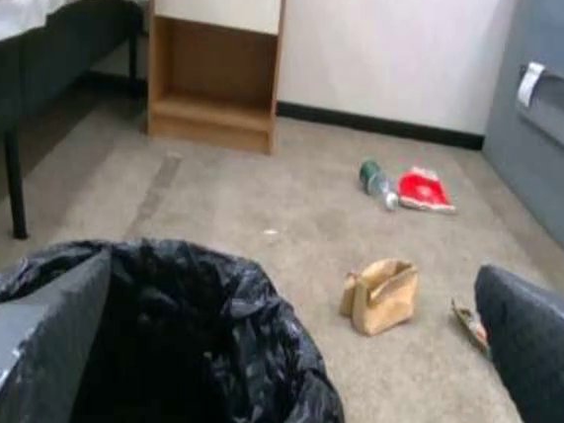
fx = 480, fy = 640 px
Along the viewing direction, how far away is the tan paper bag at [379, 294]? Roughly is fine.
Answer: 0.90 m.
